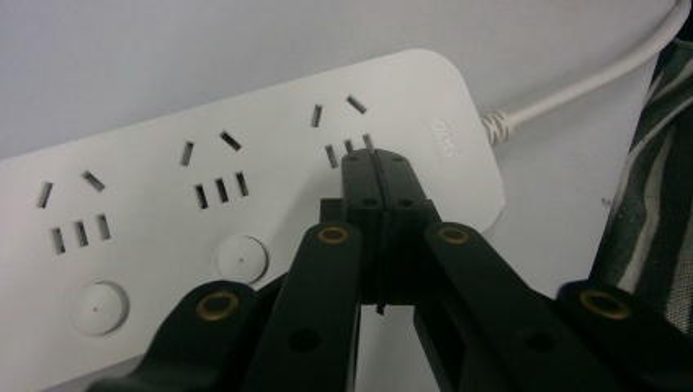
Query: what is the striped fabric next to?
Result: the striped fabric is next to the pale surface that the power strip is lying on.
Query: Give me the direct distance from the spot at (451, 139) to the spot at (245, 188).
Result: 69mm
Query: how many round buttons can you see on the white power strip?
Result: there are two round buttons in view.
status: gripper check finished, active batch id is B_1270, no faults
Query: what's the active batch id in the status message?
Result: the active batch id is B_1270.
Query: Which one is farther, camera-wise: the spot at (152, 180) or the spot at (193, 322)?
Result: the spot at (152, 180)
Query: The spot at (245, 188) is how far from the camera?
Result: 111mm
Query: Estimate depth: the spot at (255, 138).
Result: 113mm
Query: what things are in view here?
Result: i can see a white power strip with its cord, a pale surface, some dark striped fabric and the black gripper.
